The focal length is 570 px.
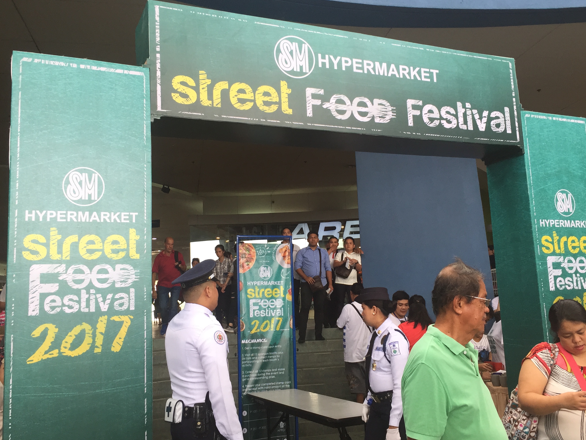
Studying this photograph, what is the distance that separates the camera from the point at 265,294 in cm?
632

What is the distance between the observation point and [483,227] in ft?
29.1

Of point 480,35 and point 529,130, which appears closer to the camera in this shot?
point 529,130

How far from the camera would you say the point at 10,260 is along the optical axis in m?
2.66

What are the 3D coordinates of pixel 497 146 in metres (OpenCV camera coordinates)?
(1.53, -0.54, 4.19)

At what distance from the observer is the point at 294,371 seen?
6332 millimetres

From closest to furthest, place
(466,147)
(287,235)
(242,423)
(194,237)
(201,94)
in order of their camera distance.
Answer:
(201,94) → (466,147) → (242,423) → (287,235) → (194,237)

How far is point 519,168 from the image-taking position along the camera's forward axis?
432 centimetres

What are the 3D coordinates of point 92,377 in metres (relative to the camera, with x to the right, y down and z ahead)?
(-0.96, 0.75, 2.78)

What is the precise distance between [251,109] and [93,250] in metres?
1.21

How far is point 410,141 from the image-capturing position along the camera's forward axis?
3862mm

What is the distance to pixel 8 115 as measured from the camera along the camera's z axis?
9.98m

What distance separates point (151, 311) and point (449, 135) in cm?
232

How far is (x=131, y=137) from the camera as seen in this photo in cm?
302

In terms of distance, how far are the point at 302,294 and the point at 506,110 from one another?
16.6 ft

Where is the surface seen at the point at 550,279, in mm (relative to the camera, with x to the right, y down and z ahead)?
(1916, 444, 4189)

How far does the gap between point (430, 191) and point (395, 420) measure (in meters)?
5.62

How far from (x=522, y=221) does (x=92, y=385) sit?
10.5 ft

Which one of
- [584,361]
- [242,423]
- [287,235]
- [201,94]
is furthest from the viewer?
[287,235]

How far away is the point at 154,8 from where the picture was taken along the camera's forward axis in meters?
3.16

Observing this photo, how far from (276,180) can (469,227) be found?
8.19 metres

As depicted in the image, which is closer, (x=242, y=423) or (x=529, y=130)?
(x=529, y=130)

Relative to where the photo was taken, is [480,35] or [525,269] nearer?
[525,269]
